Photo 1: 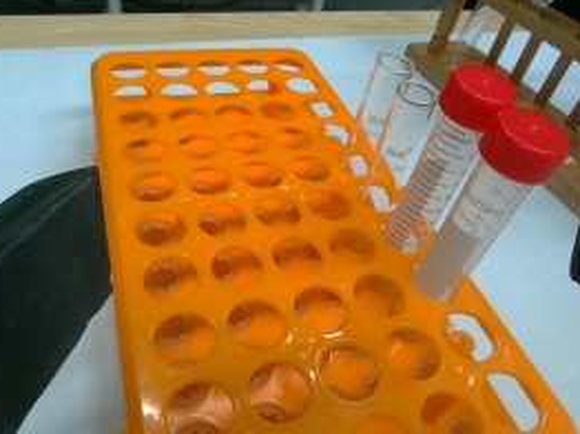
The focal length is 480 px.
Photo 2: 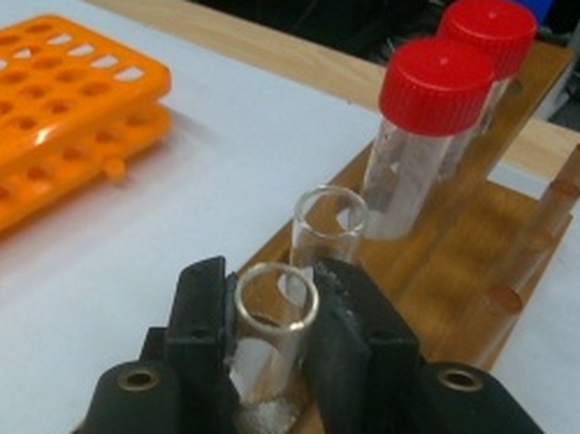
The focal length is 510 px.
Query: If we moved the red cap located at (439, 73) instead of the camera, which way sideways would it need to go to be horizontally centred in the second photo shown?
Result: left
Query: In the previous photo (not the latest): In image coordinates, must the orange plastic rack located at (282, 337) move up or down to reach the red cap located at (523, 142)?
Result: up
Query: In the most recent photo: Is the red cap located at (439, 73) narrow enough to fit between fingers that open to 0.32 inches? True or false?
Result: false
